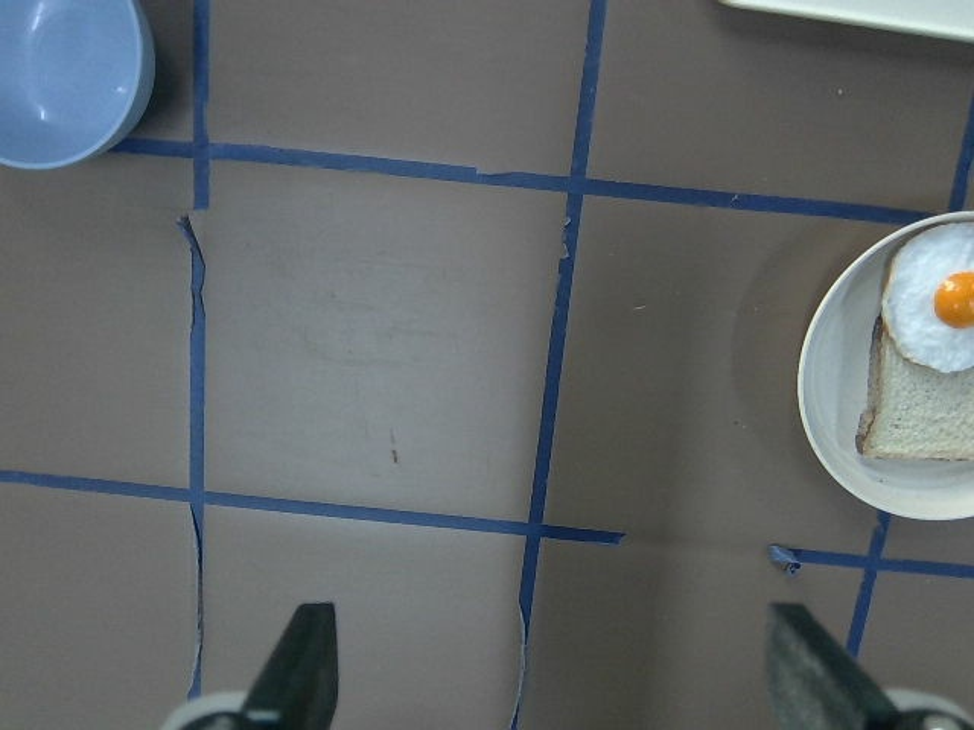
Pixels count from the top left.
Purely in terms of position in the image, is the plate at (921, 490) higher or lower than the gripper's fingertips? higher
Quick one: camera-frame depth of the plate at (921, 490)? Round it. 47 centimetres
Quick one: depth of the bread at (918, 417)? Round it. 45 centimetres
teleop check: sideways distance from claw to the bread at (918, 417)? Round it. right 26 centimetres
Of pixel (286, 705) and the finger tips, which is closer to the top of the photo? the finger tips
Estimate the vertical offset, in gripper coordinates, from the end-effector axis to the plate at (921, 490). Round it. down 6 centimetres
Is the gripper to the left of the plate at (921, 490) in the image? yes
